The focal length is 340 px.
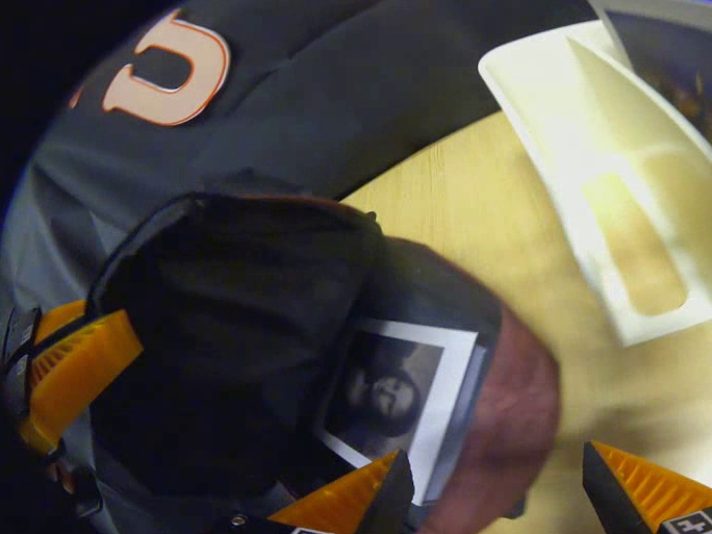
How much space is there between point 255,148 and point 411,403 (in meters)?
0.507

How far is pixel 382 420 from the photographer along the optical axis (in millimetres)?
258

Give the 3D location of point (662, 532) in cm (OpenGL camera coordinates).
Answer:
(6.7, -7.4, -2.9)

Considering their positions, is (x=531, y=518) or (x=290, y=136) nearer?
(x=531, y=518)

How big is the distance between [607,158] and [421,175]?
11.91 inches

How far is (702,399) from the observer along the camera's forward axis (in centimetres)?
11.4

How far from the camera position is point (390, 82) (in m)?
0.432

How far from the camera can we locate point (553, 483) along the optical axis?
6.59 inches

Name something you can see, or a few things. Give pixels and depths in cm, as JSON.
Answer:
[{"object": "cream bookshelf", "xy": [645, 246], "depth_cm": 20.1}]

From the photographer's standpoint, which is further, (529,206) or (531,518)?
(529,206)

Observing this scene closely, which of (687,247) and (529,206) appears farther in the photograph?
(529,206)

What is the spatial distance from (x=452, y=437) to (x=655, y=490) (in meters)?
0.166

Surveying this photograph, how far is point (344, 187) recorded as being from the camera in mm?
658

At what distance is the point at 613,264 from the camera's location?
220mm

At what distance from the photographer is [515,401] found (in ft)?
0.618

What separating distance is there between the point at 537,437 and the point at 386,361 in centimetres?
14.8

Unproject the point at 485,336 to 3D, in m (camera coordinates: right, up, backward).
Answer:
(0.093, -0.057, -0.224)

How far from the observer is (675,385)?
0.445 feet
